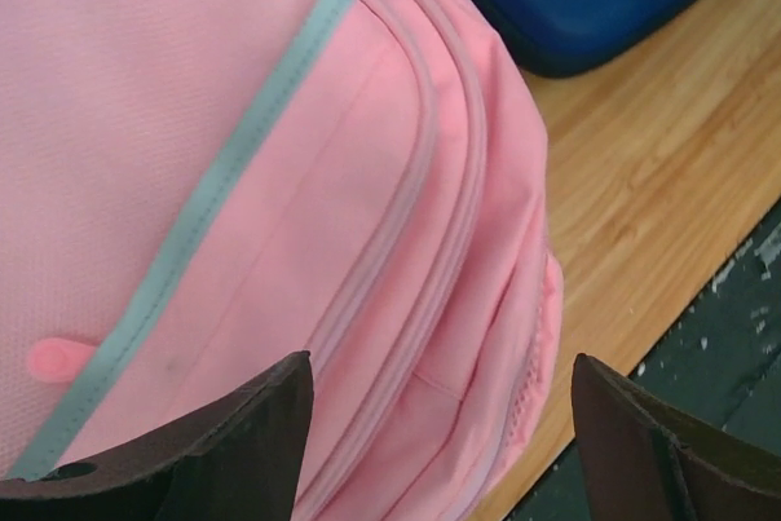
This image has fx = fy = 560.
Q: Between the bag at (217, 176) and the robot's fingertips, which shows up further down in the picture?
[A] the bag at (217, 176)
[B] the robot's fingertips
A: B
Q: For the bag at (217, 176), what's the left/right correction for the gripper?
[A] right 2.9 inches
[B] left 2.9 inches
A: B
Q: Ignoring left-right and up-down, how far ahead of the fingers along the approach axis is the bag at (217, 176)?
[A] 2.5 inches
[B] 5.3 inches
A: A
